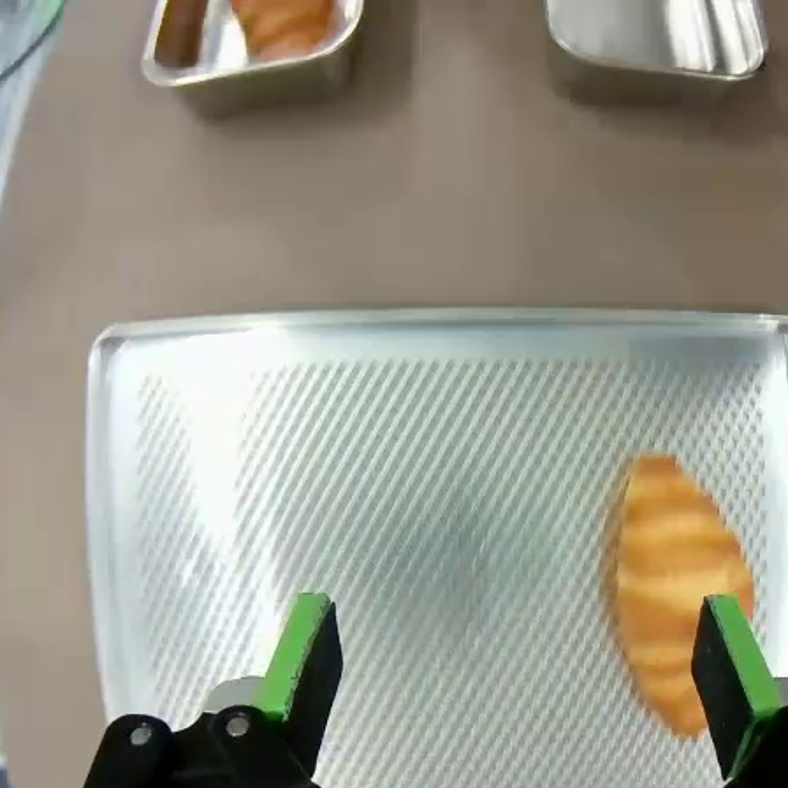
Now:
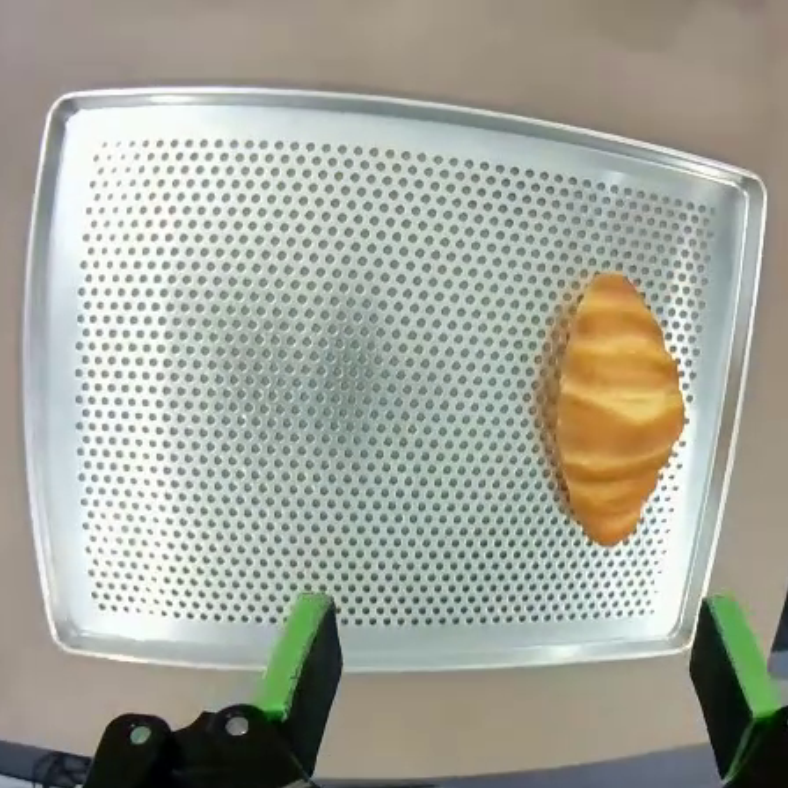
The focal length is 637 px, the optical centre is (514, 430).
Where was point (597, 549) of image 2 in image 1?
[681, 742]
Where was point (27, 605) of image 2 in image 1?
hidden
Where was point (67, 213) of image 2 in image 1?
[123, 441]
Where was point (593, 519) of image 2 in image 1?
[672, 712]
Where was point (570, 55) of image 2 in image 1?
[583, 234]
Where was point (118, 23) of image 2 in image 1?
[150, 257]
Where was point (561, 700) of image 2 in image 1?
out of view
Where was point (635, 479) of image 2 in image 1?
hidden
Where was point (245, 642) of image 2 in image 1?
out of view
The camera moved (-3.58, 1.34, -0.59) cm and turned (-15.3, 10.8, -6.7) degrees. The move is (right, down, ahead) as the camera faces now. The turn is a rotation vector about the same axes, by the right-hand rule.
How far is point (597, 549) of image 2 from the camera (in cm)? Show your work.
In image 1: (681, 742)
Lens distortion: too large to triangulate
Depth ≈ 37.5 cm
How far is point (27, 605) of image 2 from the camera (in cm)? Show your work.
In image 1: hidden, so can't triangulate
Depth ≈ 29.2 cm
